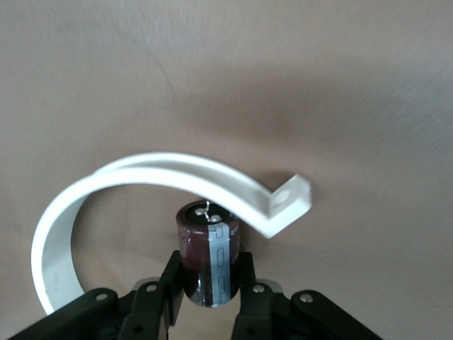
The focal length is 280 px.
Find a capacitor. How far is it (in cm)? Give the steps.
Location: (208, 229)
Opposite edges: (181, 256), (239, 250)
Size in pixels = sqrt((239 - 181)^2 + (256 - 250)^2) = 58 px
Real size: about 2.8 cm
Distance = focal length * real size / size in pixels = 280 * 2.8 / 58 = 13.5 cm
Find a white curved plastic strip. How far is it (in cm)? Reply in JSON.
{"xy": [267, 210], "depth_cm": 12.8}
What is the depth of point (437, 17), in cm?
10.8
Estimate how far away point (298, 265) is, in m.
0.158
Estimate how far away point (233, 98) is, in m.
0.130
